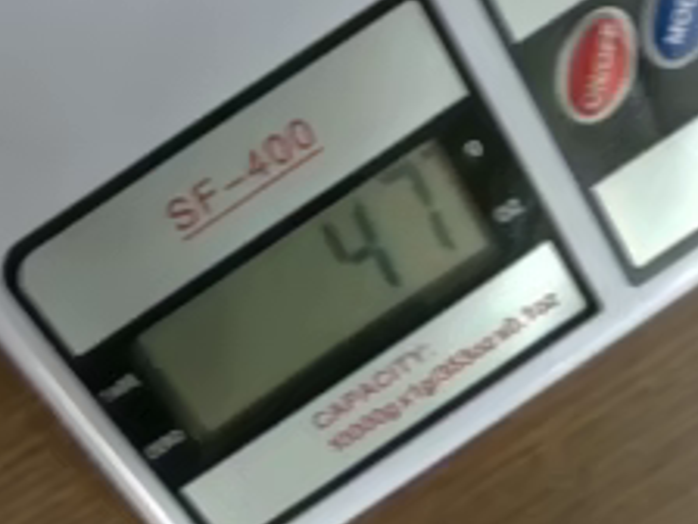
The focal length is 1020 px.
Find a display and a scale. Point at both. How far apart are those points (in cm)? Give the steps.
Display: pixel (400, 235), depth: about 14.3 cm
Scale: pixel (331, 70), depth: about 13.5 cm
Gap in the image plane: about 2.3 cm
Depth gap = 14.3 - 13.5 = 0.8 cm
Distance = sqrt(gap in the image plane^2 + depth gap^2) = sqrt(2.3^2 + 0.8^2) = 2.4 cm
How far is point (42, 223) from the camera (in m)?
0.13
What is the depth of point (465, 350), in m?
0.15
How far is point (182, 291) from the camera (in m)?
0.14
